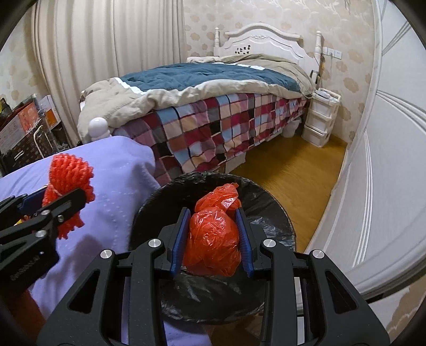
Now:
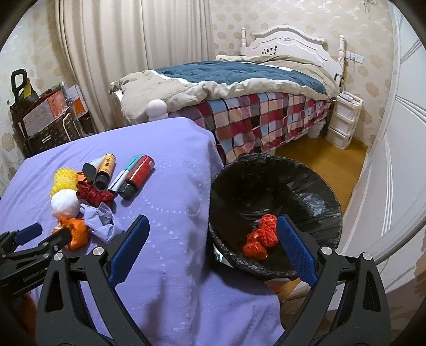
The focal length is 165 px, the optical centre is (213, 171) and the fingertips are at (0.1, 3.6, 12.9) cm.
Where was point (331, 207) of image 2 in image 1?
[283, 236]
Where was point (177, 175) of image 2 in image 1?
[88, 213]
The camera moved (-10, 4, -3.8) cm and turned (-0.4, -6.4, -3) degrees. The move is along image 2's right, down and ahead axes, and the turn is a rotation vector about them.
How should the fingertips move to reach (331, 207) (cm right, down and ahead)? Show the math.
Match in image 1: (283, 236)
Lens distortion: noticeable, but triangulation still works here
Corrected for the turn = (283, 236) rotated by (0.4, 6.4, 3) degrees = (302, 242)
Disparity in y = 242 − 207 = 35 px
Pixels from centre = 242 − 171 = 71 px
Depth = (focal length × move down − pixels from centre × move ahead) / disparity = (165 × 4 − 71 × (-3.8)) / 35 = (660 − (-269.8)) / 35 = 929.8 / 35 = 26.6 cm
Right of the camera ≈ 24.1 cm
Down from the camera ≈ 7.3 cm
From the fingertips = (right, down, depth) − fingertips = (24.1, 7.3, 26.6) − (0.1, 3.6, 12.9) = (24.0, 3.7, 13.7) cm
Is that point where the fingertips would close? no
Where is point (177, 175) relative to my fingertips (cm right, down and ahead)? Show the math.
Match in image 1: (88, 213)
Lens distortion: too large to triangulate
Depth ≈ 22.8 cm
Right of the camera = (x − centre x) × depth / focal length = (177 − 213) × 22.8 / 165 = -5.0 cm
Down from the camera = (y − centre y) × depth / focal length = (175 − 171) × 22.8 / 165 = 0.6 cm
From the fingertips = (right, down, depth) − fingertips = (-5.0, 0.6, 22.8) − (0.1, 3.6, 12.9) = (-5.1, -3.0, 9.9) cm
Is that point where the fingertips would close? no
